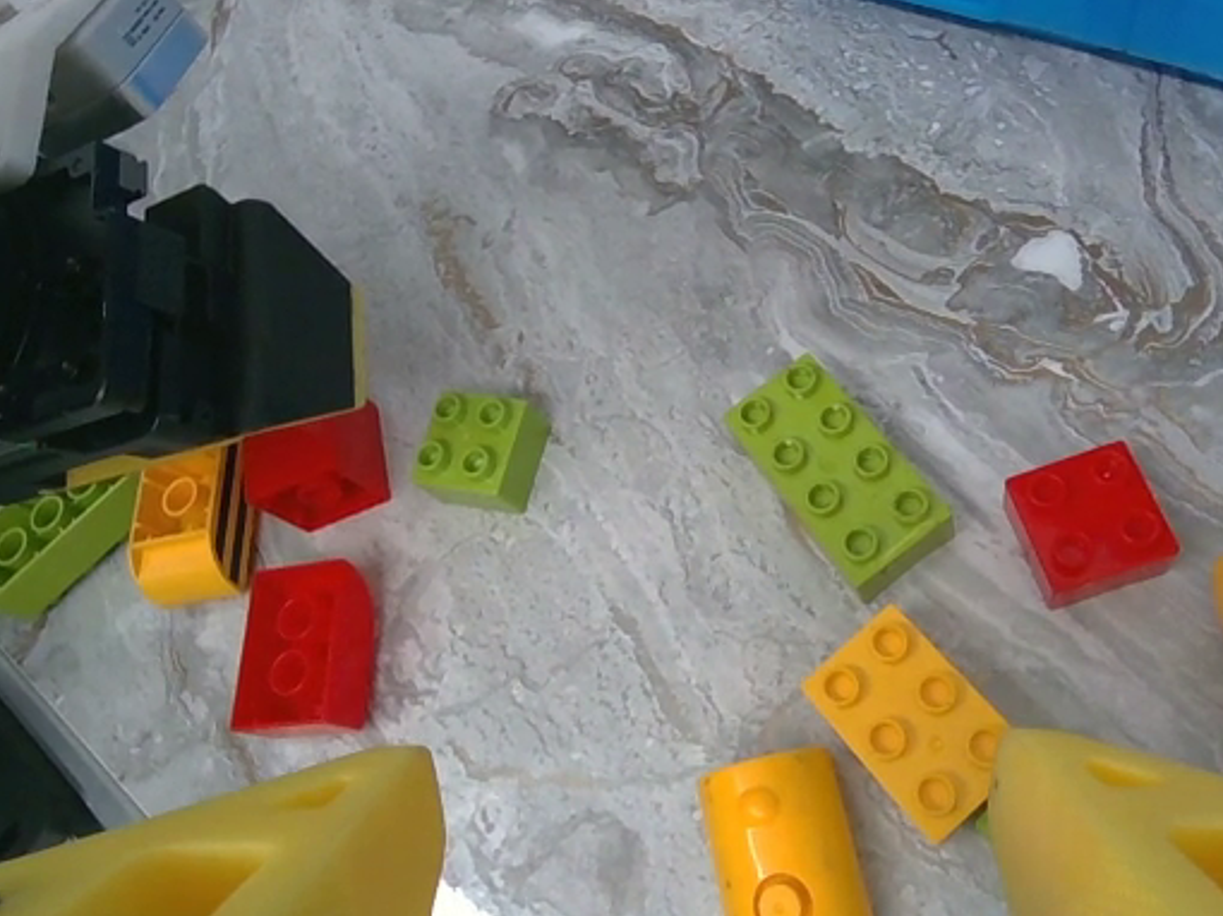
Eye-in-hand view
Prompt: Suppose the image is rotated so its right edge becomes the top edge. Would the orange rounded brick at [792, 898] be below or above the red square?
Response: Below.

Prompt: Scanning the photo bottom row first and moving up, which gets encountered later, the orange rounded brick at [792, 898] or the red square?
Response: The red square.

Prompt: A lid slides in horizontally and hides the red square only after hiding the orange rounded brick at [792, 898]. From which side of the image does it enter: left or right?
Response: Left.

